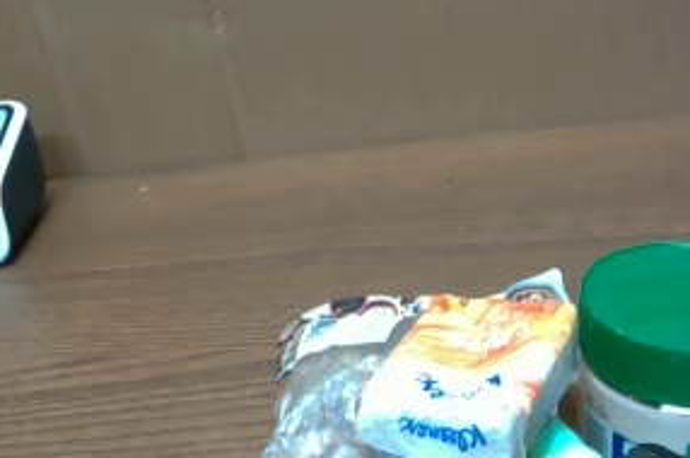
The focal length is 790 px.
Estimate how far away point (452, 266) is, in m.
0.452
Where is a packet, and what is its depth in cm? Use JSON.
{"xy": [474, 377], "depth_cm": 23.4}
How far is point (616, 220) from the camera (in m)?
0.459
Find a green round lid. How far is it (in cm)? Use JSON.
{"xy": [688, 307], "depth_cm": 25.5}
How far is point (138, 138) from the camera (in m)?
0.666
